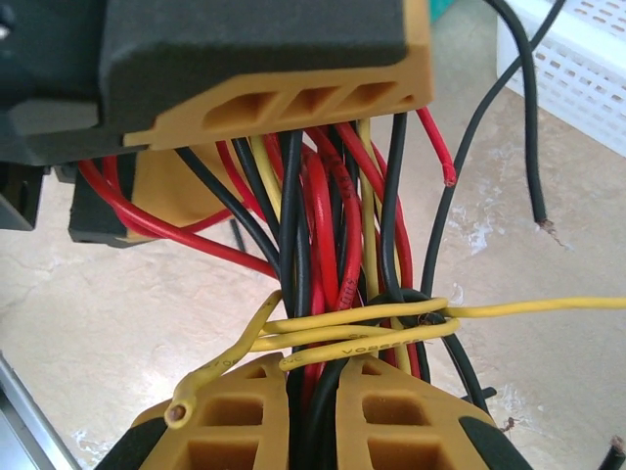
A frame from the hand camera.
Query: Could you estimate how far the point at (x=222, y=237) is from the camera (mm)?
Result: 302 mm from the camera.
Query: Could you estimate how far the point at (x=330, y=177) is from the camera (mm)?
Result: 92 mm from the camera.
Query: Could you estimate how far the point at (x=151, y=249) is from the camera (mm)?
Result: 308 mm from the camera.
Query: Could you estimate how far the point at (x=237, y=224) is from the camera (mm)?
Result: 304 mm from the camera.
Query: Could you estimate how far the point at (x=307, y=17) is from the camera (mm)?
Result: 43 mm from the camera.
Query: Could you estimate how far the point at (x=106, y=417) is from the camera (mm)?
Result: 271 mm from the camera.
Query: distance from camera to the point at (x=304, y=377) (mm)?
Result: Estimated at 81 mm.
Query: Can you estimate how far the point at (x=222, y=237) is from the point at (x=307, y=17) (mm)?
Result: Close to 270 mm.
